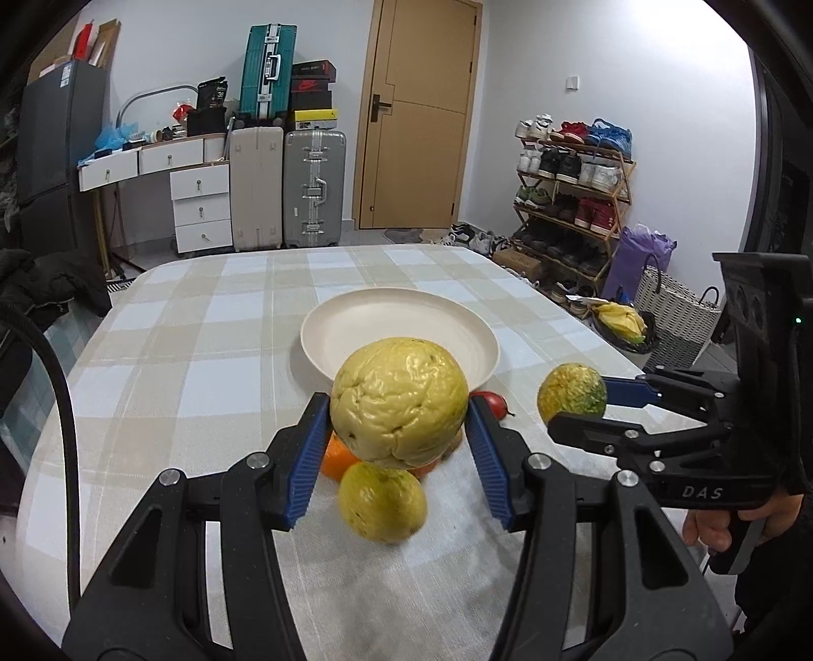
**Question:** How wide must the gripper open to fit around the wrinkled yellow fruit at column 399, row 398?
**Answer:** 4.7 cm.

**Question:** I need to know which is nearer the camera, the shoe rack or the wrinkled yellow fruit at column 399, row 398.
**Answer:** The wrinkled yellow fruit.

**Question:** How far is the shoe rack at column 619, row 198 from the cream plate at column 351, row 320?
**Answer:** 157.1 cm.

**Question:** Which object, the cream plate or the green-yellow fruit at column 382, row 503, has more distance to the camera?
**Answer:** The cream plate.

